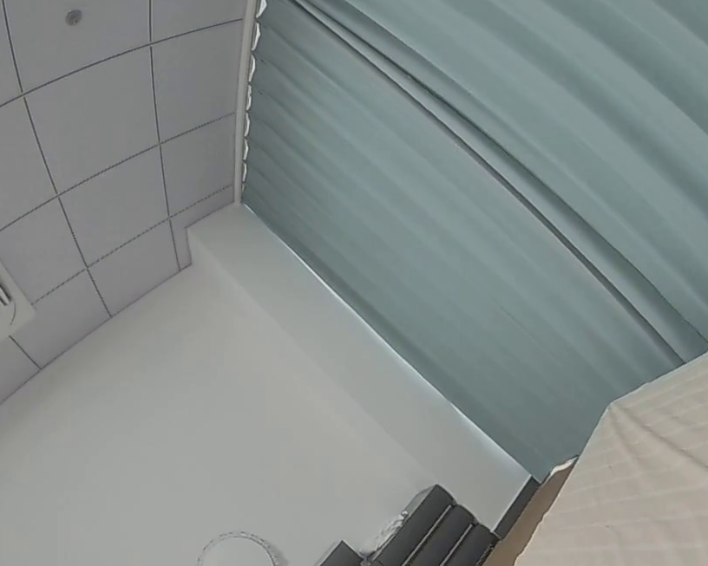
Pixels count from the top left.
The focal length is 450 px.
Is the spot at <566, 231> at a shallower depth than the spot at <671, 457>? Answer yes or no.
No.
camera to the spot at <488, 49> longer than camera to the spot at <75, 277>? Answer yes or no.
No.
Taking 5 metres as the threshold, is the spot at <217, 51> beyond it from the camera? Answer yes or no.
No.
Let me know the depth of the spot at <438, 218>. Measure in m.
About 2.06 metres.
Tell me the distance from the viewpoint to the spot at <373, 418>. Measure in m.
About 2.74 metres.
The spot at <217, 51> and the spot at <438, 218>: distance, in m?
About 1.51 metres.
